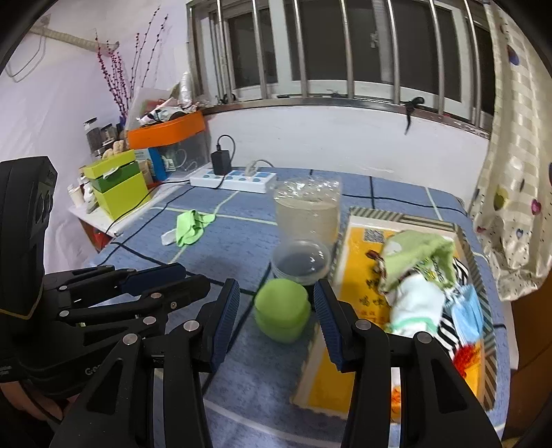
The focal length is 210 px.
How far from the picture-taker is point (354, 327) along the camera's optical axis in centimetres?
7.5

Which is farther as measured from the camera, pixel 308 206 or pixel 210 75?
pixel 210 75

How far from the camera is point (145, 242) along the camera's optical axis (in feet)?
1.276

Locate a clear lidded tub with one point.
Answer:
(300, 262)

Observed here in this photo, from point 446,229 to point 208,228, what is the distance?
464 mm

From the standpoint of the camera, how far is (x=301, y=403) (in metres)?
0.147

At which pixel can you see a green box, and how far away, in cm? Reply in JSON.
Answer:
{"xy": [117, 186], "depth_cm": 47.3}

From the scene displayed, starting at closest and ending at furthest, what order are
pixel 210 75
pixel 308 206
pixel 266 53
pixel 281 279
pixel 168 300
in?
pixel 168 300, pixel 281 279, pixel 308 206, pixel 266 53, pixel 210 75

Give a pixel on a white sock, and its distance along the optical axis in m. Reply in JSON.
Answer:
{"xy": [417, 303], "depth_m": 0.158}

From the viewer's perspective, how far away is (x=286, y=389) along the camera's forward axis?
0.557ft

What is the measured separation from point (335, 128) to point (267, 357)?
0.611m

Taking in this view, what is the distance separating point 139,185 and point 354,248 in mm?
596

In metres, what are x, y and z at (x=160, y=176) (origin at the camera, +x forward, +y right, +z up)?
(0.689, -0.424, 0.204)

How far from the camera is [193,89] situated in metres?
0.641

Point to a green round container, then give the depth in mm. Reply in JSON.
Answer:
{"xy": [281, 310], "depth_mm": 189}

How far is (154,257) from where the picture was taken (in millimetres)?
350

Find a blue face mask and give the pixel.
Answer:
(467,310)

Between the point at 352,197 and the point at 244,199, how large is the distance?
250 millimetres

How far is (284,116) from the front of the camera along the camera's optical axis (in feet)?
2.002

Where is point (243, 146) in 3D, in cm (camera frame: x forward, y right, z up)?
(72.9, -11.3, 30.8)

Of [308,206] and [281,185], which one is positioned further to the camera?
[281,185]

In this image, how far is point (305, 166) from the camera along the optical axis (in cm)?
68.0

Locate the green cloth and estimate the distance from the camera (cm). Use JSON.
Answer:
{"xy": [191, 226], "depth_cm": 39.0}
